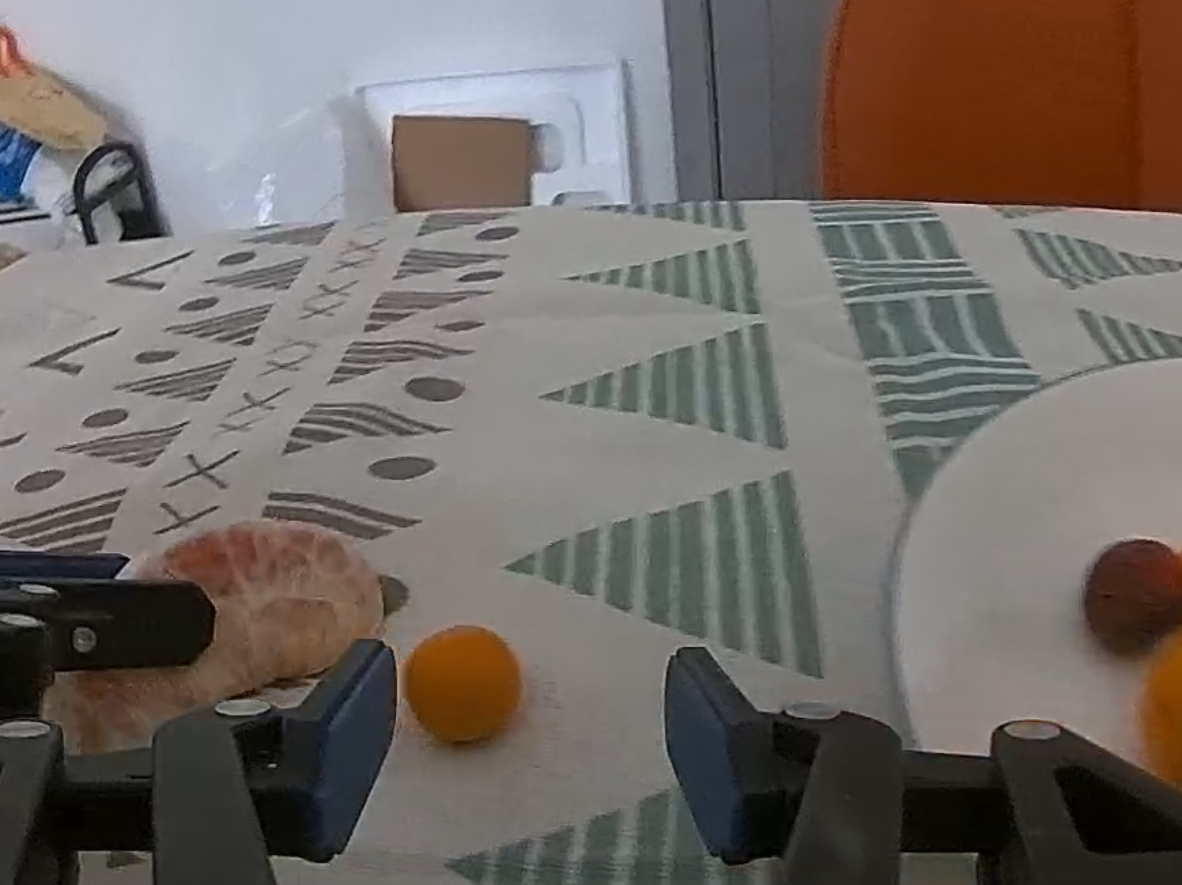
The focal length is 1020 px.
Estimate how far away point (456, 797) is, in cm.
19.5
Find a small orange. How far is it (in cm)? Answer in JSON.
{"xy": [464, 674], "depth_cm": 20.3}
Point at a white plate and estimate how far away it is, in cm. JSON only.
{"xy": [1181, 453], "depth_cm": 21.7}
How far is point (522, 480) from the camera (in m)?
0.282
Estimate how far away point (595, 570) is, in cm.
24.6
